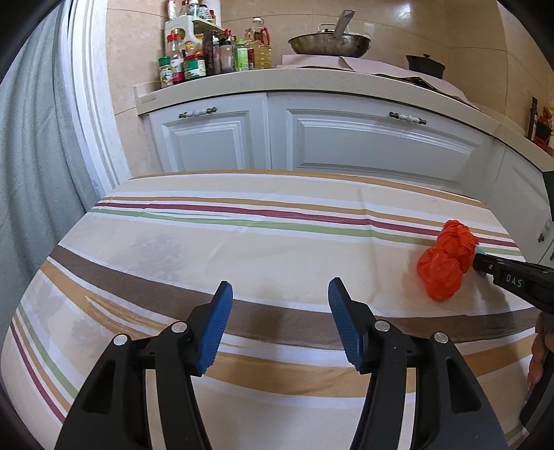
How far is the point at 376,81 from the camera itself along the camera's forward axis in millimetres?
397

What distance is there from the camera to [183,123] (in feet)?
1.729

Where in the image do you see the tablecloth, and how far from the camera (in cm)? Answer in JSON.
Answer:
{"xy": [242, 249], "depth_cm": 20.3}

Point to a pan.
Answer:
(329,41)

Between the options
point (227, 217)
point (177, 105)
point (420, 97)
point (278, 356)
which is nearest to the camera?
point (278, 356)

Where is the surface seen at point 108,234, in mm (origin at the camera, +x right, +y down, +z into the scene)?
(-244, 2, 229)

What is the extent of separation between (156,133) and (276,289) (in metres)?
0.658

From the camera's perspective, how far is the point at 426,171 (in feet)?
1.806

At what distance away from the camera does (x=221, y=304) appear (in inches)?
3.93

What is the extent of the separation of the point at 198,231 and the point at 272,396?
182 mm

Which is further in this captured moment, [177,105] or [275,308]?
[177,105]

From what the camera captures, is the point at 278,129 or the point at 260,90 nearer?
the point at 260,90

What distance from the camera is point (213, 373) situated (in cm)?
11.4

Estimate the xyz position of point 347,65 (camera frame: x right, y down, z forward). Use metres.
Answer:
(0.200, -0.496, 0.463)

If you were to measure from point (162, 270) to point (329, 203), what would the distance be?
8.14 inches

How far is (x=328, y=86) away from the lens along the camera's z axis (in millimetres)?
429

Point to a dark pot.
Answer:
[426,65]

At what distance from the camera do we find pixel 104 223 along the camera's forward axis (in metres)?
0.250

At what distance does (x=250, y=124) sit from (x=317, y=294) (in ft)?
1.689

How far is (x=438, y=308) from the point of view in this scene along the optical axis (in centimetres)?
13.9

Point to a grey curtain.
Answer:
[31, 166]
